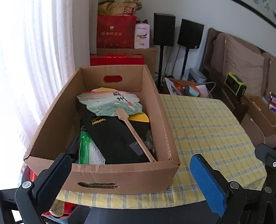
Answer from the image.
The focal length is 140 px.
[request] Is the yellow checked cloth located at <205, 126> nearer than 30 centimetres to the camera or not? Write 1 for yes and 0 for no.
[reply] 0
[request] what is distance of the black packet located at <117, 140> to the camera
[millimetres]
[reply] 294 millimetres or so.
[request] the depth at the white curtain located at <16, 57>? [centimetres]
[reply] Approximately 27.6 centimetres.
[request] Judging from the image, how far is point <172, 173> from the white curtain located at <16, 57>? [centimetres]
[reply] Close to 47.8 centimetres.
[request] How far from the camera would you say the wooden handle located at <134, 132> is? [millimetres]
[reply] The depth is 316 millimetres.
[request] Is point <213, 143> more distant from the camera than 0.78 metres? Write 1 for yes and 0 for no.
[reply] 0
